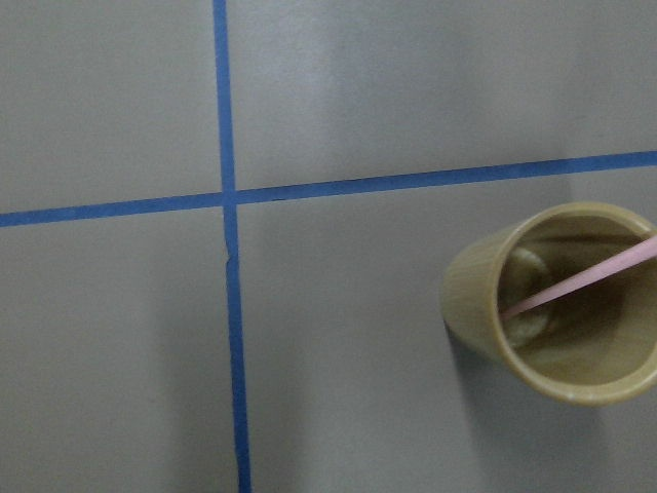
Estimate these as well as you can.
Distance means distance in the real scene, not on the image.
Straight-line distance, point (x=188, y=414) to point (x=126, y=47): 10.8 inches.
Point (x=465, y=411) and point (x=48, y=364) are 11.8 inches apart.
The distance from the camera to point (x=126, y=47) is 14.0 inches.
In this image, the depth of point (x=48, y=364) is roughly 13.6 inches.
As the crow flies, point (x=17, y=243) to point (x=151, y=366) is 5.4 inches.
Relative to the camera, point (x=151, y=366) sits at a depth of 13.4 inches.
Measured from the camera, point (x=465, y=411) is 12.7 inches away.
